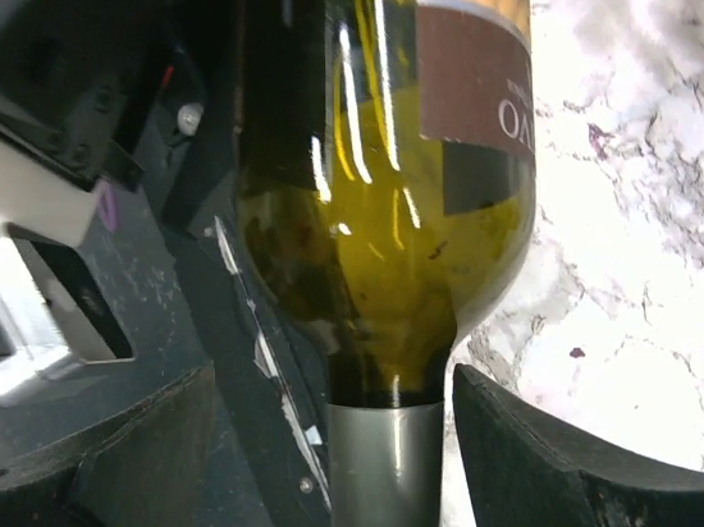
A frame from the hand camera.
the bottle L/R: right
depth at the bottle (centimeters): 10
